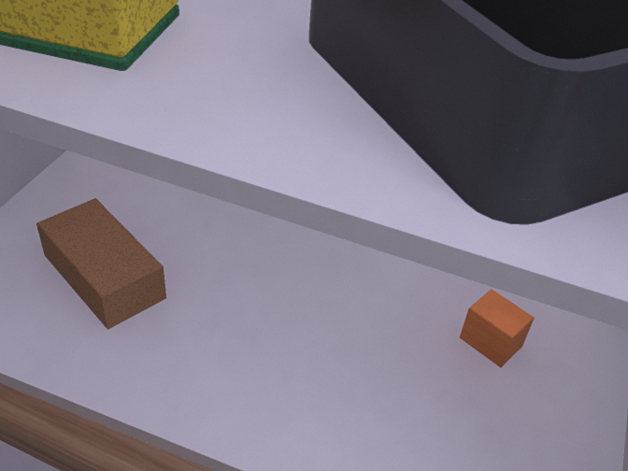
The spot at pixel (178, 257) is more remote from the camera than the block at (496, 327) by 7.0 cm.
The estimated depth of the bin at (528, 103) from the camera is 22.8 cm.
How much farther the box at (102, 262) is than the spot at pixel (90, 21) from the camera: 17.0 cm.
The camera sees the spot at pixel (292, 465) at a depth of 41.2 cm.
